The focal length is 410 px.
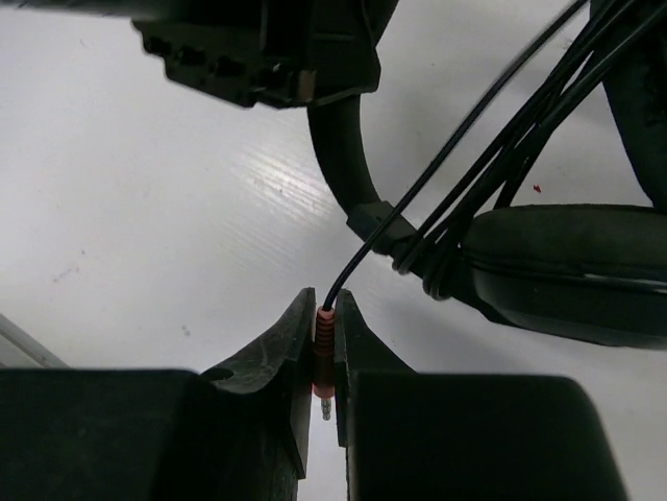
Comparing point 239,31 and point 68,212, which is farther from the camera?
point 68,212

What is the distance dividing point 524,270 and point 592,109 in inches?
7.74

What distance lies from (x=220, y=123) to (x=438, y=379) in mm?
323

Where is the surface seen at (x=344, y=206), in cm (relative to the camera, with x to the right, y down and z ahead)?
(0.1, -2.0, 19.5)

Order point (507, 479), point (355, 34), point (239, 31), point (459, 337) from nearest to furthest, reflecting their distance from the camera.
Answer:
point (507, 479)
point (239, 31)
point (355, 34)
point (459, 337)

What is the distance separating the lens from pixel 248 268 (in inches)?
12.09

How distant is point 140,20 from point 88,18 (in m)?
0.294

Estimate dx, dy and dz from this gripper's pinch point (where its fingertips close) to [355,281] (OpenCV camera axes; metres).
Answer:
(0.015, 0.005, 0.140)

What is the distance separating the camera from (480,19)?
0.919ft

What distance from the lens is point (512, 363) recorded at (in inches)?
10.32

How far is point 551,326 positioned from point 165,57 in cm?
16.1

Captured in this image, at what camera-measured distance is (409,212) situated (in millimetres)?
283

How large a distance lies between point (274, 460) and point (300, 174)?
25.5cm

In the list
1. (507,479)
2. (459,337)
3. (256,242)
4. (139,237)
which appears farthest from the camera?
(139,237)

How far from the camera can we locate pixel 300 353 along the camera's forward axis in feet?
0.289

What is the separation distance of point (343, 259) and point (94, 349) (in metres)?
0.222

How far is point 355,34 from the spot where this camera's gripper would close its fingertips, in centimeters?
10.8

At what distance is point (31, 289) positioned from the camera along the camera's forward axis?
1.153 feet

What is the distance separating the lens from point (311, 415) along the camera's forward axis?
10.7 centimetres

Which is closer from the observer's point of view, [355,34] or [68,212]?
[355,34]

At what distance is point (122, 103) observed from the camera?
1.123 ft

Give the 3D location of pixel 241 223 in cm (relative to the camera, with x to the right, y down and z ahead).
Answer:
(-7.7, -1.8, 31.1)

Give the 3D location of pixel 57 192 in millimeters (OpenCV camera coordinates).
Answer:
(-247, -48, 351)

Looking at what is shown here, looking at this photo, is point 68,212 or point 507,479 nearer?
point 507,479

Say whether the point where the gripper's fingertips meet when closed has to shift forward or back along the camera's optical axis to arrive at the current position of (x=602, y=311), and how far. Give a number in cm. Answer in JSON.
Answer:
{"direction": "back", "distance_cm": 3.7}

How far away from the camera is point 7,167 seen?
0.365 metres

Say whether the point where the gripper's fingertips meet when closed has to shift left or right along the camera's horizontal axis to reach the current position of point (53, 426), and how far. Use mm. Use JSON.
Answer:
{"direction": "left", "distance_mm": 16}
